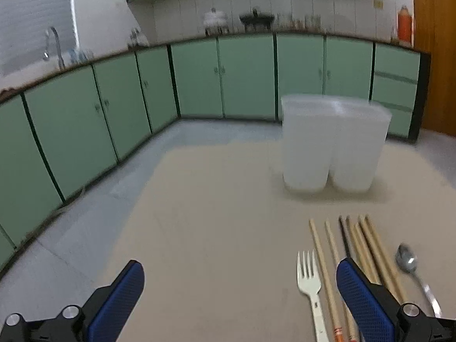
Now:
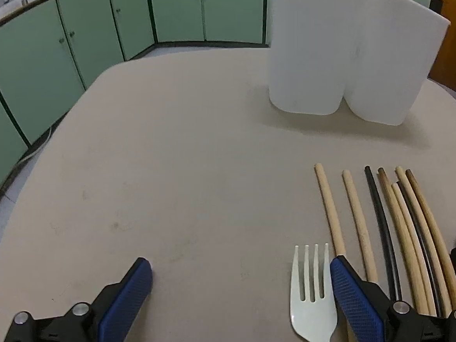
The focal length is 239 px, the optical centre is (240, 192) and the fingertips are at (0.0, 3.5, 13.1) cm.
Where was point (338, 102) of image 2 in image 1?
[326, 181]
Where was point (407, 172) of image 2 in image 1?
[366, 216]
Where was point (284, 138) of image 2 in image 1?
[292, 205]
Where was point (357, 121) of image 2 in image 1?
[339, 192]
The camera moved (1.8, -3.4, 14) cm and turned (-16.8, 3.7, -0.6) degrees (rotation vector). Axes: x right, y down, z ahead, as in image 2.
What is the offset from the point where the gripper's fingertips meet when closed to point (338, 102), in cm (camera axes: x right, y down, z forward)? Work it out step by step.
Match in image 1: (326, 181)
Lens distortion: too large to triangulate
Estimated depth ≈ 19.2 cm
Right of the camera ≈ 8.9 cm
Down from the camera ≈ -8.1 cm
Offset = (right, down, depth) - fingertips = (8.9, -8.1, 19.2) - (0.0, 3.5, 13.1) = (8.9, -11.6, 6.1) cm
Would the fingertips close on that exact spot? no
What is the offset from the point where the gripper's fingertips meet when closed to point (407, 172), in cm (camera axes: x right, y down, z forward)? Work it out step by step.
Match in image 1: (366, 216)
Lens distortion: too large to triangulate
Estimated depth ≈ 15.3 cm
Right of the camera ≈ 13.0 cm
Down from the camera ≈ -1.6 cm
Offset = (right, down, depth) - fingertips = (13.0, -1.6, 15.3) - (0.0, 3.5, 13.1) = (13.0, -5.1, 2.2) cm
Would the fingertips close on that exact spot? no
